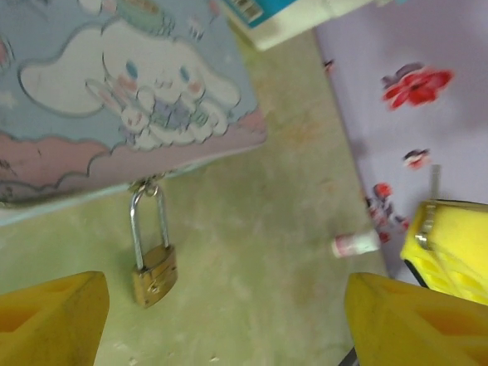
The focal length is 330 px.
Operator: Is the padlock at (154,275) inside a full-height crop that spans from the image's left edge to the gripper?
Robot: yes
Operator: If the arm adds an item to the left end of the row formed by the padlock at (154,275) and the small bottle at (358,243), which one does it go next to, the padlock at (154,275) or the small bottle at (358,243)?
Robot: the padlock
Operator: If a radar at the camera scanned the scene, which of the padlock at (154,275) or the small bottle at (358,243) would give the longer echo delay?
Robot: the small bottle
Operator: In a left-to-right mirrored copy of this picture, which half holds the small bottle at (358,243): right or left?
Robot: left
